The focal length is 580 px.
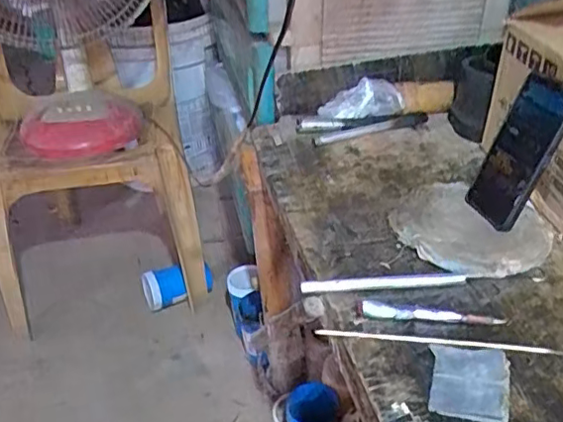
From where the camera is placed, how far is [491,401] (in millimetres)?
445

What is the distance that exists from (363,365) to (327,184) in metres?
0.301

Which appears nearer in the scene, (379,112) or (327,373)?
(379,112)

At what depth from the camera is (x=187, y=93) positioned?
1610mm

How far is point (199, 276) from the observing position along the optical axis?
131.7 centimetres

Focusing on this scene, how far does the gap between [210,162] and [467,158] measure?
111.8cm

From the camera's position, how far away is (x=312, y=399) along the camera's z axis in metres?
0.979

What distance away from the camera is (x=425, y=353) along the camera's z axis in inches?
19.62

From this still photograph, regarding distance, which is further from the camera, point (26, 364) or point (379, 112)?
point (26, 364)

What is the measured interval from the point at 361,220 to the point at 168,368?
68.0 cm

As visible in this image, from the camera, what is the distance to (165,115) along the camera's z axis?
1.151 m

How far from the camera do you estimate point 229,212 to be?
1683mm

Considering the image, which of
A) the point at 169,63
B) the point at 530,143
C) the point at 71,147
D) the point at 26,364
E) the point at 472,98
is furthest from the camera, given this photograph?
the point at 169,63

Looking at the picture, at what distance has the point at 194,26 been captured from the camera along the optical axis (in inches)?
58.62

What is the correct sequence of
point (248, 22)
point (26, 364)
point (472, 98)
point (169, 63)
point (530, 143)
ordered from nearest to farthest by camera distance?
point (530, 143) → point (472, 98) → point (248, 22) → point (26, 364) → point (169, 63)

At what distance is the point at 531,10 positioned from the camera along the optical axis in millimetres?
659

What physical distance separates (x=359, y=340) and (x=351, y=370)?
2.8 cm

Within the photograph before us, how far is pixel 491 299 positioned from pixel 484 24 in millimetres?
550

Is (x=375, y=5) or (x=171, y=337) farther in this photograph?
(x=171, y=337)

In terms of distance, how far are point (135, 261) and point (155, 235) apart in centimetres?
9.0

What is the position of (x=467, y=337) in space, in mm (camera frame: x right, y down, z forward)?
(166, 113, 511)

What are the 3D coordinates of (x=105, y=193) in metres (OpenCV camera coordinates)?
(-0.461, -0.045, 1.540)

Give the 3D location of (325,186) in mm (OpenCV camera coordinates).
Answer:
(56, -31, 738)
